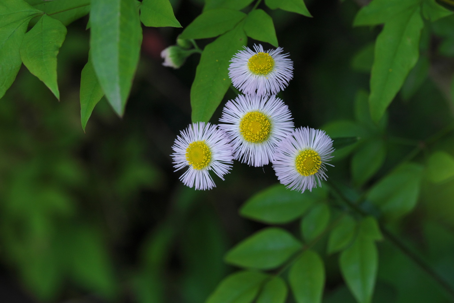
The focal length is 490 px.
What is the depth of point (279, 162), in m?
0.14
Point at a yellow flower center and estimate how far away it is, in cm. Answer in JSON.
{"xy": [255, 127], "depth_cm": 14.0}
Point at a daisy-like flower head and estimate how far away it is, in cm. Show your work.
Pixel: (256, 127)
Endpoints: (244, 163), (266, 96)
Size in the image = sqrt((266 - 244)^2 + (163 - 96)^2) = 71 px
True size ≈ 2.0 cm
Depth = focal length * true size / size in the image = 490 * 2.0 / 71 = 13.8 cm
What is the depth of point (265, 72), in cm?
14.1
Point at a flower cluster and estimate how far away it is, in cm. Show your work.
Pixel: (254, 129)
Endpoints: (173, 162), (321, 131)
Size in the image = sqrt((321 - 173)^2 + (162 - 131)^2) = 151 px
True size ≈ 4.3 cm
Depth = focal length * true size / size in the image = 490 * 4.3 / 151 = 14.0 cm
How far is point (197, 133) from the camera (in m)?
0.14
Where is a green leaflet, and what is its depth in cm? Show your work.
Pixel: (393, 58)
Endpoints: (373, 118), (415, 6)
Size in the image = sqrt((415 - 373)^2 + (118 - 6)^2) = 120 px
True size ≈ 3.5 cm
Depth = focal length * true size / size in the image = 490 * 3.5 / 120 = 14.3 cm
